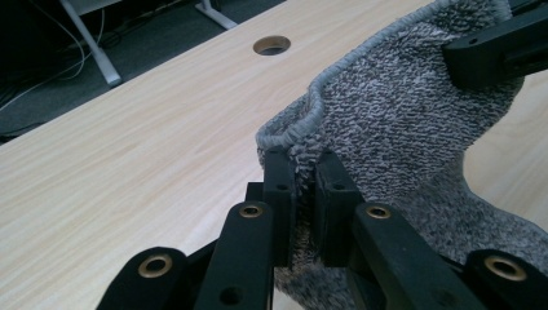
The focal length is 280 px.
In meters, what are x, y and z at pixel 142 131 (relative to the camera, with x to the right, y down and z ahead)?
(-0.136, -0.025, 0.290)

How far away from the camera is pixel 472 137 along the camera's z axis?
0.119 meters

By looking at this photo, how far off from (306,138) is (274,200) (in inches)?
1.09

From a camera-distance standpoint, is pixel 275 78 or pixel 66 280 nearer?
pixel 66 280

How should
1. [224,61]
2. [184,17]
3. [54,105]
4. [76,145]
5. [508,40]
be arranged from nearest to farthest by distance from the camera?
1. [508,40]
2. [76,145]
3. [224,61]
4. [54,105]
5. [184,17]

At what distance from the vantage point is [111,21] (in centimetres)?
181.0

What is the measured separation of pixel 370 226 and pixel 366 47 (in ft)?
0.223

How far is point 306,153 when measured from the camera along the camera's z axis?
0.313ft

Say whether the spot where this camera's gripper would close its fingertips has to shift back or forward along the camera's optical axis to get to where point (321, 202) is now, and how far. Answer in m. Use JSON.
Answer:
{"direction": "back", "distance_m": 0.033}

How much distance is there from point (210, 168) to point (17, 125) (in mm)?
1579

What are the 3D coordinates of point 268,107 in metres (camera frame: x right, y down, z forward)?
(-0.006, -0.049, 0.292)

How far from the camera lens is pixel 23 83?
1526mm

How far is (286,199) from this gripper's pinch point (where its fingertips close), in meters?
0.038

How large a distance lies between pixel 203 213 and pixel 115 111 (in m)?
0.183

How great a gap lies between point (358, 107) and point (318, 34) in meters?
0.310

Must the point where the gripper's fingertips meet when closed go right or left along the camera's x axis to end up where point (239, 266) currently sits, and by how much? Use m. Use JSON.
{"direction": "left", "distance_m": 0.016}

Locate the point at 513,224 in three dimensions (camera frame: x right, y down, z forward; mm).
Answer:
(148, 43, 172)

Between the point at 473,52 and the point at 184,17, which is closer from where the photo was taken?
the point at 473,52

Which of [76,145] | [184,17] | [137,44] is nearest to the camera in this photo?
[76,145]

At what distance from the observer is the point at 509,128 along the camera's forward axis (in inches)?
9.49

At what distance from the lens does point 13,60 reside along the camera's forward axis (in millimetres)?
1382

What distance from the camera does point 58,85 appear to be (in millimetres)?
1500

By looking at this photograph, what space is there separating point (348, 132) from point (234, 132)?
0.603ft

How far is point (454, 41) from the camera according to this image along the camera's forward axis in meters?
0.101

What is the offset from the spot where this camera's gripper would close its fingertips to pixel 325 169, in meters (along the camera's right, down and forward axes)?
(0.006, -0.003, -0.026)

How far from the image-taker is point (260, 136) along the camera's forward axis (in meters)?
0.103

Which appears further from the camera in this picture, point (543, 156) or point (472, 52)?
point (543, 156)
